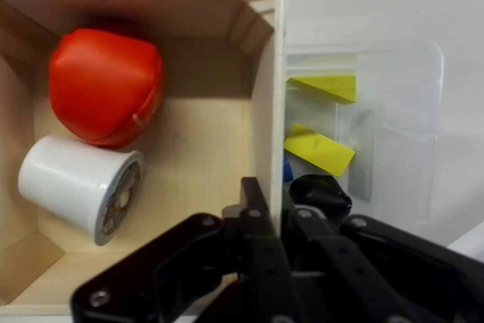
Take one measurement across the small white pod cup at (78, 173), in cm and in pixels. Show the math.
Real size: about 5.7 cm
Edges: (32, 146), (131, 205)
Size in pixels = sqrt((131 - 32)^2 + (205 - 146)^2) = 115 px
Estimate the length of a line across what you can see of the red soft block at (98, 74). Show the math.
Real size: about 5.1 cm
Edges: (58, 117), (134, 38)
Size in pixels = sqrt((134 - 58)^2 + (117 - 38)^2) = 110 px
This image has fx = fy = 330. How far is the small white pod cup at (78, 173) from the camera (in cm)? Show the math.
Distance = focal length * real size / size in pixels = 330 * 5.7 / 115 = 16.4 cm
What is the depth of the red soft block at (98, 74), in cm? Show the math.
Distance = focal length * real size / size in pixels = 330 * 5.1 / 110 = 15.3 cm
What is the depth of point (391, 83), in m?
0.33
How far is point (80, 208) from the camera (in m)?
0.15
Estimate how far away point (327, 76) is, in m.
0.30
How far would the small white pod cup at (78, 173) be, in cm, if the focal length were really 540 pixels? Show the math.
Distance = focal length * real size / size in pixels = 540 * 5.7 / 115 = 26.8 cm
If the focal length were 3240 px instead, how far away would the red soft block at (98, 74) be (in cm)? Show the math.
Distance = focal length * real size / size in pixels = 3240 * 5.1 / 110 = 150.2 cm
